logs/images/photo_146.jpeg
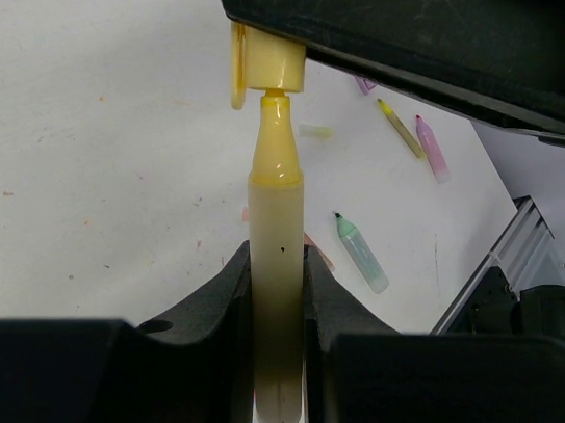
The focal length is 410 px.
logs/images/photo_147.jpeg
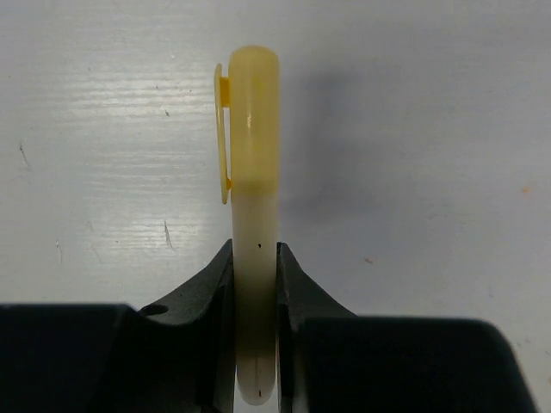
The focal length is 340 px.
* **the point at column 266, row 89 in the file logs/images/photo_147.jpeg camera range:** 9.1 centimeters
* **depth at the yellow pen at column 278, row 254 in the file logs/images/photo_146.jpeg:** 10.4 centimeters
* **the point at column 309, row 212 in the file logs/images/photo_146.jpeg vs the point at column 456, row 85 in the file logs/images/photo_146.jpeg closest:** The point at column 456, row 85 in the file logs/images/photo_146.jpeg
